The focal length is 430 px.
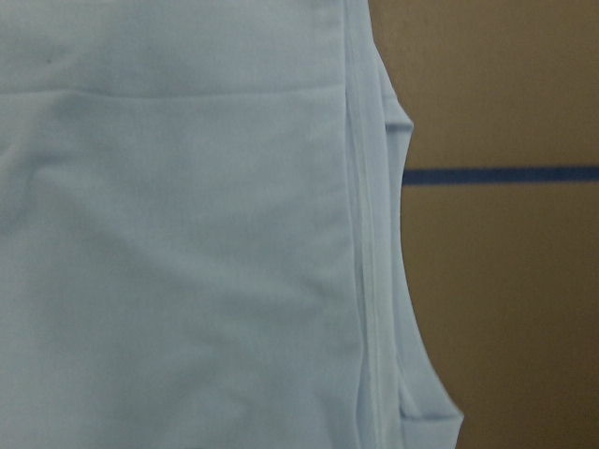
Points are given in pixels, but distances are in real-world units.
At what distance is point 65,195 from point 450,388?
227 mm

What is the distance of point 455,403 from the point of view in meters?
0.225

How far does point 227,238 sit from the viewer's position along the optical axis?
0.230 m

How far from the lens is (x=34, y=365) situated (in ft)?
0.700

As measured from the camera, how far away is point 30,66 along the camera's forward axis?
9.42 inches

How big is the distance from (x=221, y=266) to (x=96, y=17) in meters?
0.161

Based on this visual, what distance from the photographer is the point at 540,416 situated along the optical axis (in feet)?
0.742

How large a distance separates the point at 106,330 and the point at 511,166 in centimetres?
23.7

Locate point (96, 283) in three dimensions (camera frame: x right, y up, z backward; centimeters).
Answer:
(-10.4, -3.1, -22.1)

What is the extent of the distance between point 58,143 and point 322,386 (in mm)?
190

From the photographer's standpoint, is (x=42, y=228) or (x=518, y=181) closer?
(x=42, y=228)

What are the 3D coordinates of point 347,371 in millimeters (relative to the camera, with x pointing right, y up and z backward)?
(24, -76, -222)

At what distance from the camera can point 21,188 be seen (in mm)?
228

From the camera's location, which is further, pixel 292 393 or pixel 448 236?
pixel 448 236

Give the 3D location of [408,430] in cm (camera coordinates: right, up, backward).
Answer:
(5.5, -10.5, -21.9)

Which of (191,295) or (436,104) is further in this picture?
(436,104)

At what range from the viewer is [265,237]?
231 millimetres

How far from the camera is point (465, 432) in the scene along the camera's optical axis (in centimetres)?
22.3

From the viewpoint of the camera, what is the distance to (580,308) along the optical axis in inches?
9.33

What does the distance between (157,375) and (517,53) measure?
0.896 ft

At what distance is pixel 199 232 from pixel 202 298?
0.035 meters
